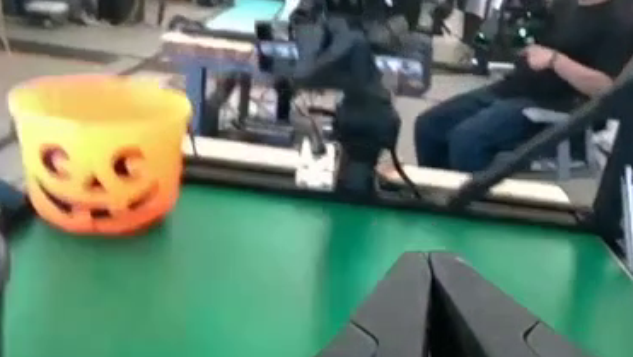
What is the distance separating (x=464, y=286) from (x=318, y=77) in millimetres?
428

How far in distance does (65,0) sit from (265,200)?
5.36m

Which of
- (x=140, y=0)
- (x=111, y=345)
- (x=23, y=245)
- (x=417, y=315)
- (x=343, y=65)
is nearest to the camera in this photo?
(x=417, y=315)

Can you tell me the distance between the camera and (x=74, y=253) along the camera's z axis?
581 millimetres

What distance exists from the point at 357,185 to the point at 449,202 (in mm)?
130

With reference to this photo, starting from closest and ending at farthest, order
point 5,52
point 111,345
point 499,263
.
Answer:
point 111,345, point 499,263, point 5,52

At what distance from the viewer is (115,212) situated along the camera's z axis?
59.5 centimetres

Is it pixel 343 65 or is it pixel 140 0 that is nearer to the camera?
pixel 343 65

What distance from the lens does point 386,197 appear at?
2.480 ft

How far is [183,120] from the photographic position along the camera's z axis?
613mm

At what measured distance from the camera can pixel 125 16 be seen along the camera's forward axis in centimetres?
551.1

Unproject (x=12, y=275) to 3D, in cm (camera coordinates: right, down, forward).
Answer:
(-27.7, 9.0, 54.0)

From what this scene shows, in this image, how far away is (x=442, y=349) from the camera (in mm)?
86

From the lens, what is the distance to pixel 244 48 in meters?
1.78

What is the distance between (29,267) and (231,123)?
2368mm

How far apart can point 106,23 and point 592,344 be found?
5.83m

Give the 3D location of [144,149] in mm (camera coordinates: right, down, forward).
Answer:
(-170, -29, 578)

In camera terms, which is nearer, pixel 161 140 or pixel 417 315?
pixel 417 315

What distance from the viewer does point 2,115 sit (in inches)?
131.75

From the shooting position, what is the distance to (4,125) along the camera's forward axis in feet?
10.47

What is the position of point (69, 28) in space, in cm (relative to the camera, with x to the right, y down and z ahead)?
(-227.8, -139.7, 543.0)

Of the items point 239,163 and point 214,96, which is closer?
point 239,163

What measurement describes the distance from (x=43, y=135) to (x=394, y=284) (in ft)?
1.77
